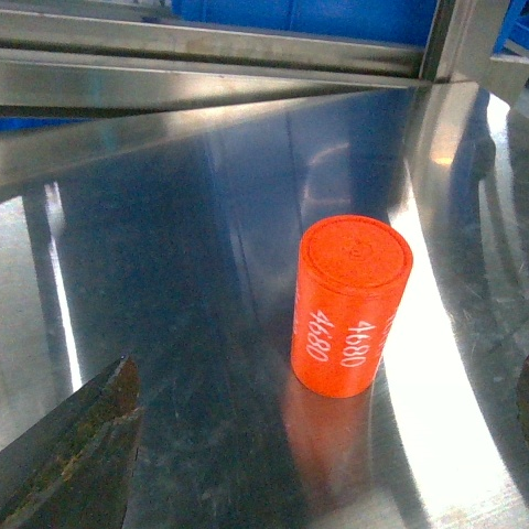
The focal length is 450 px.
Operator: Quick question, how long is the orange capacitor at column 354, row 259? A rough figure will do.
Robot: Approx. 10 cm
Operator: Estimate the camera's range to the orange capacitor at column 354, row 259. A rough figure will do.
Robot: Approx. 19 cm
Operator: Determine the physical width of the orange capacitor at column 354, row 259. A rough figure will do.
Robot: Approx. 5 cm
